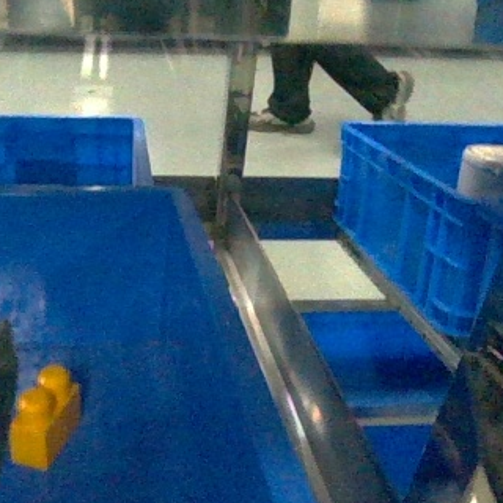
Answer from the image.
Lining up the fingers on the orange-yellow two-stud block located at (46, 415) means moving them 4.4 in to the left and 12.1 in down.
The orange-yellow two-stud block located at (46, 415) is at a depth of 19.0 in.
